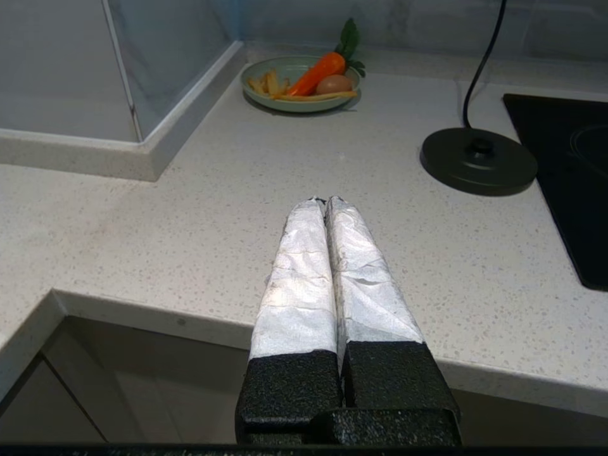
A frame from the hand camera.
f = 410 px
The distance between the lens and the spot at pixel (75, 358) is 43 centimeters.
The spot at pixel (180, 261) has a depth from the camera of 39 centimeters.
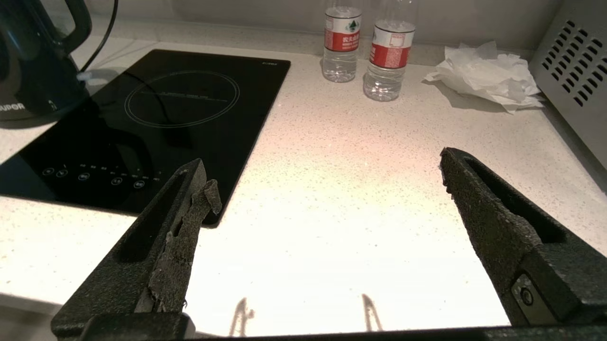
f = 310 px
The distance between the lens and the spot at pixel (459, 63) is 57 centimeters.
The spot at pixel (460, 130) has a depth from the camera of 48 centimeters.
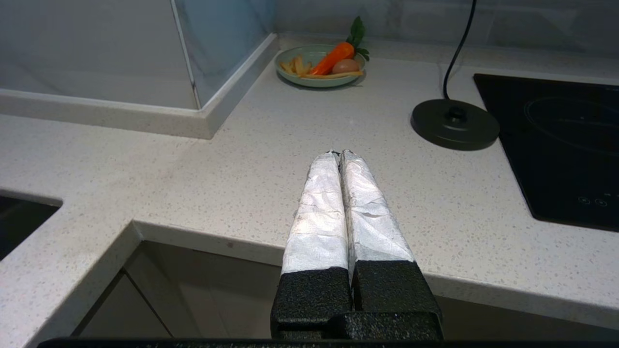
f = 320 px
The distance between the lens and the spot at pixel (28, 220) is 40 centimeters.
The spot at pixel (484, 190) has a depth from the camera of 41 centimeters.
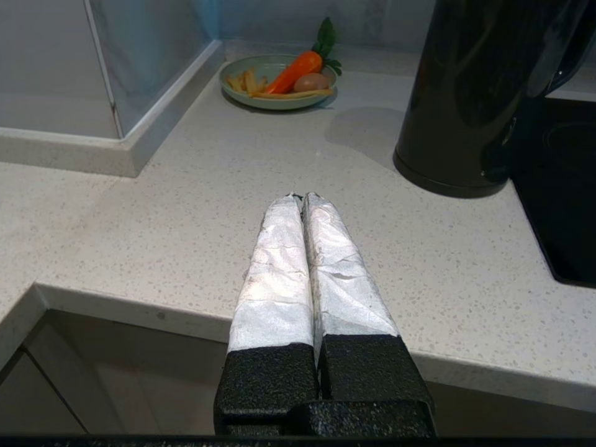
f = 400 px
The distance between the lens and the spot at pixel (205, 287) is 36 centimeters.
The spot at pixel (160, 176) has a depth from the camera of 48 centimeters.
